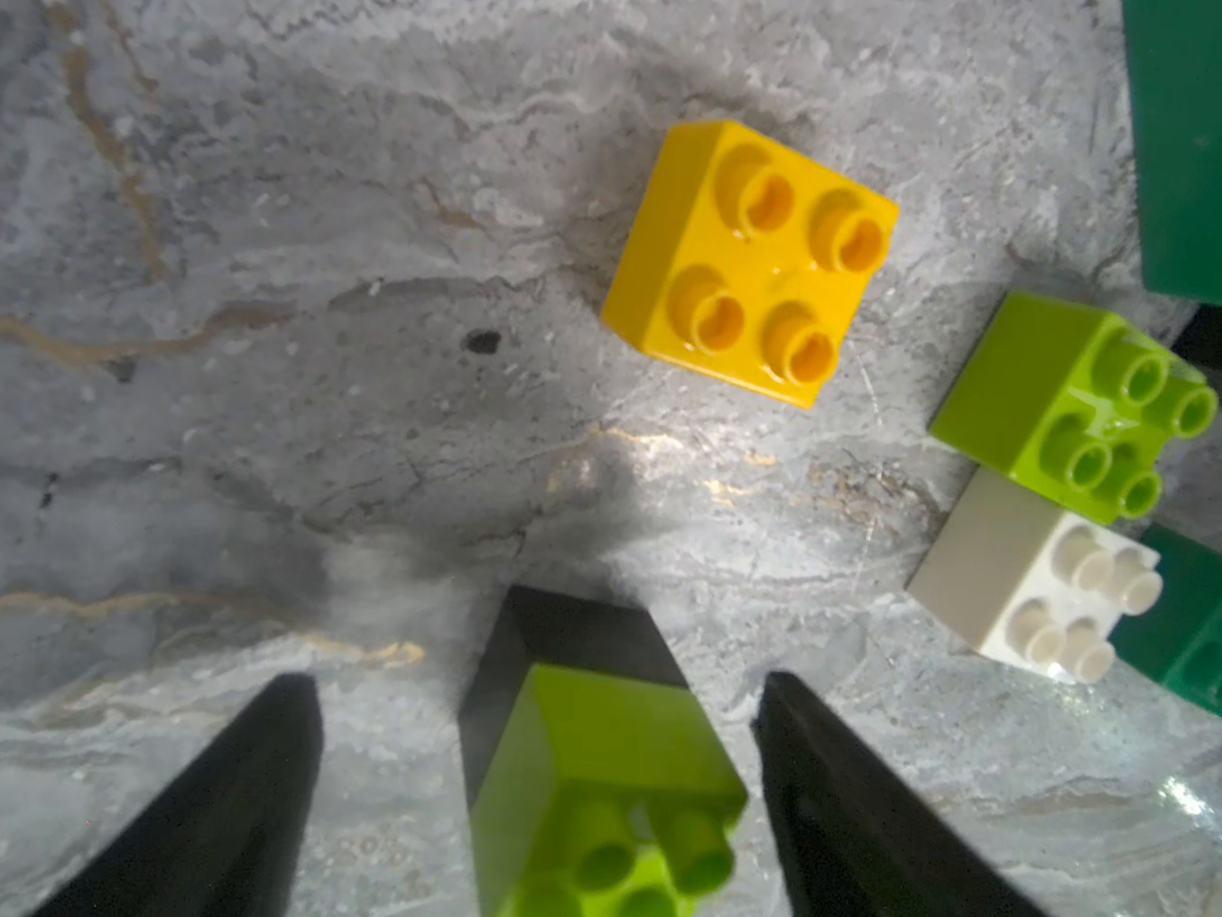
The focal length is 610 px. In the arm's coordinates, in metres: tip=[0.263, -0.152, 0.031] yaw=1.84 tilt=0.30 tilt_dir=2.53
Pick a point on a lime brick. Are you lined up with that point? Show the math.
Lime brick: pixel (599, 801)
Spot straight below the gripper: (541, 717)
Offset right in the picture ≈ 0.002 m
Offset up in the picture ≈ 0.009 m (measured parallel to the ground, though from here the point appears below the landing spot)
Picture right, in the arm's axes = (cos(yaw), sin(yaw)) = (cos(1.84), sin(1.84)) = (-0.266, 0.964)
Picture up, in the arm's axes = (-sin(yaw), cos(yaw)) = (-0.964, -0.266)
Move = offset right × picture right + offset up × picture up = 0.002 × (-0.266, 0.964) + 0.009 × (-0.964, -0.266) = (-0.009, 0.000) m
Goal = tip + move = (0.263, -0.152) + (-0.009, 0.000) = (0.254, -0.152) m
Distance to move = √((-0.009)² + 0.000²) = 0.009 m
Lined up (within 0.02 m)? 0.009 < 0.02, so yes
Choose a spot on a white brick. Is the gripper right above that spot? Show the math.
White brick: pixel (1026, 589)
Spot straight below the gripper: (541, 717)
Offset right in the picture ≈ 0.099 m
Offset up in the picture ≈ 0.003 m
Picture right, in the arm's axes = (cos(yaw), sin(yaw)) = (cos(1.84), sin(1.84)) = (-0.266, 0.964)
Picture up, in the arm's axes = (-sin(yaw), cos(yaw)) = (-0.964, -0.266)
Move = offset right × picture right + offset up × picture up = 0.099 × (-0.266, 0.964) + 0.003 × (-0.964, -0.266) = (-0.029, 0.095) m
Goal = tip + move = (0.263, -0.152) + (-0.029, 0.095) = (0.234, -0.057) m
Distance to move = √((-0.029)² + 0.095²) = 0.099 m
Lined up (within 0.02 m)? 0.099 ≥ 0.02, so no
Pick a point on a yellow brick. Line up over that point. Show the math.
Yellow brick: pixel (749, 262)
Spot straight below the gripper: (541, 717)
Offset right in the picture ≈ 0.031 m
Offset up in the picture ≈ 0.065 m
Picture right, in the arm's axes = (cos(yaw), sin(yaw)) = (cos(1.84), sin(1.84)) = (-0.266, 0.964)
Picture up, in the arm's axes = (-sin(yaw), cos(yaw)) = (-0.964, -0.266)
Move = offset right × picture right + offset up × picture up = 0.031 × (-0.266, 0.964) + 0.065 × (-0.964, -0.266) = (-0.071, 0.013) m
Goal = tip + move = (0.263, -0.152) + (-0.071, 0.013) = (0.192, -0.139) m
Distance to move = √((-0.071)² + 0.013²) = 0.072 m
Lined up before moving (within 0.02 m)? 0.072 ≥ 0.02, so no
